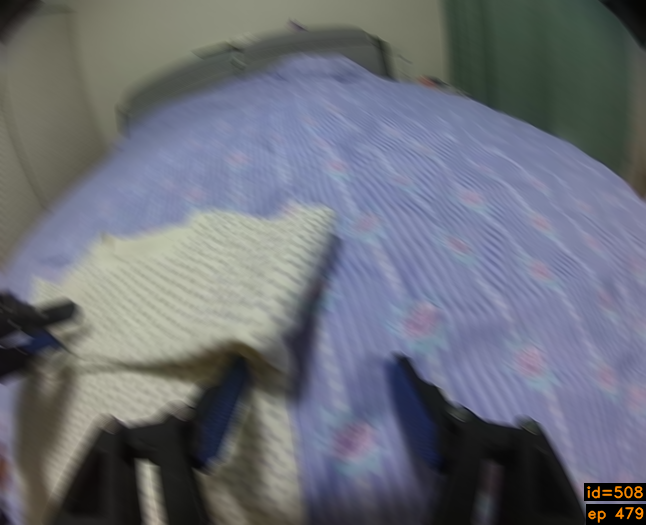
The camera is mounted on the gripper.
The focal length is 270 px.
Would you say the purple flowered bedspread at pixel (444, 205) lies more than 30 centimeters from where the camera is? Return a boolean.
false
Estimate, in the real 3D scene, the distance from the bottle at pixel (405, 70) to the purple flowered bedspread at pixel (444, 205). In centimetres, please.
198.3 centimeters
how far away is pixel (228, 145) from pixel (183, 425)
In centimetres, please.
36.6 centimeters
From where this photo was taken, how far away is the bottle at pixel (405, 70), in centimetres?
152.1 centimeters
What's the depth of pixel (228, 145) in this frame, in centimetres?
34.1 centimeters
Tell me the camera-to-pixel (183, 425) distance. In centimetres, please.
6.1 centimeters
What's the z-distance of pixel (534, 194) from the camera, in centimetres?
18.9 centimeters
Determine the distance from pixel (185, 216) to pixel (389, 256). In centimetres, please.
18.1 centimeters
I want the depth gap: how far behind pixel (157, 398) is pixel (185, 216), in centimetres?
11.5 centimeters
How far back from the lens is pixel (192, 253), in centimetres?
17.6 centimeters
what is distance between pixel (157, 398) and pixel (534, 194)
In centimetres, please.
32.8 centimeters
